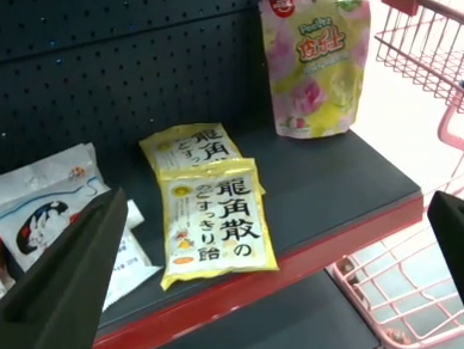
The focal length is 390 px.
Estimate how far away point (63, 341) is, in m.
0.08
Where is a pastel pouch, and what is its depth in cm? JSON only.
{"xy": [316, 29], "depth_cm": 55.2}
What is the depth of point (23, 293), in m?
0.08
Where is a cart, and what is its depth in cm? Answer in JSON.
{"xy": [407, 295], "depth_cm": 99.0}
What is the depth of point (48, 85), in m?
0.50
